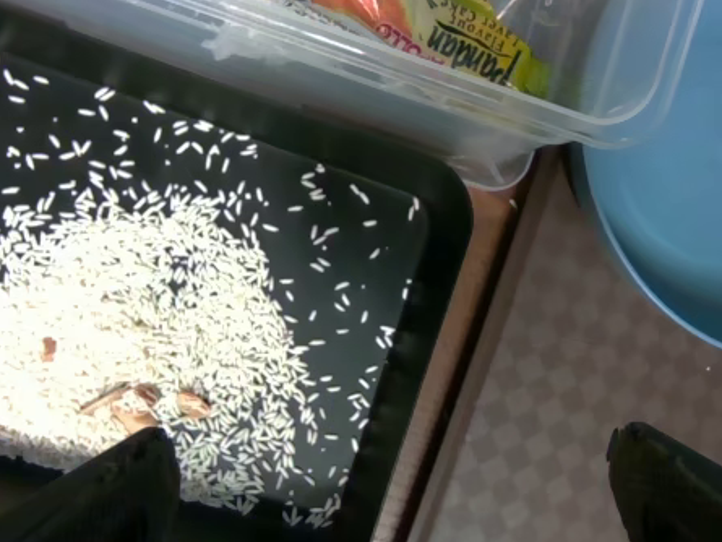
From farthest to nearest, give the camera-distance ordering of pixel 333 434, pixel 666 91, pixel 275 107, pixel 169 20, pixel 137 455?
1. pixel 333 434
2. pixel 275 107
3. pixel 169 20
4. pixel 666 91
5. pixel 137 455

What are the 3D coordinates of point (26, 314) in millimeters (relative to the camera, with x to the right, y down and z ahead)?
(-145, 19, 237)

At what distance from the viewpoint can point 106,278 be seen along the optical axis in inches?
9.41

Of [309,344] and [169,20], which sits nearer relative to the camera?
[169,20]

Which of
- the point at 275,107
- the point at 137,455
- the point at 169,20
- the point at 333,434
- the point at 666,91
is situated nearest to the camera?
the point at 137,455

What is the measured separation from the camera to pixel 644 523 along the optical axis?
0.08 meters

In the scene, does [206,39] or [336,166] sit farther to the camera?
[336,166]

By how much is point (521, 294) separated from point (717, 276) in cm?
10.5

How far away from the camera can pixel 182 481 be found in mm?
244

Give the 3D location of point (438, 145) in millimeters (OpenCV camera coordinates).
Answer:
(36, -57, 237)

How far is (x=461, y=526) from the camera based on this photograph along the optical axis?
25.4 centimetres

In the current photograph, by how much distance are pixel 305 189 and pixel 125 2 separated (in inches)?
3.99

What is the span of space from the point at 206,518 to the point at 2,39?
0.741ft

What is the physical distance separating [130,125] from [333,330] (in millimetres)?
129

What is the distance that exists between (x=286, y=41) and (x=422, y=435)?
0.18 metres

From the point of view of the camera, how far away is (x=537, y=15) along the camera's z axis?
0.25m

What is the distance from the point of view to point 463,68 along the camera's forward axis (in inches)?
8.97

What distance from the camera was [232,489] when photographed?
0.805 ft

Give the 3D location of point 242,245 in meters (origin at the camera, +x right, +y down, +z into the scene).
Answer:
(-0.054, -0.012, 0.244)

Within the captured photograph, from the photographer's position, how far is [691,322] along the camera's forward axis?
22.0cm

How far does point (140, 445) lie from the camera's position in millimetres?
91

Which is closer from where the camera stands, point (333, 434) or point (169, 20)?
point (169, 20)

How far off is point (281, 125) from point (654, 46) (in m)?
0.15
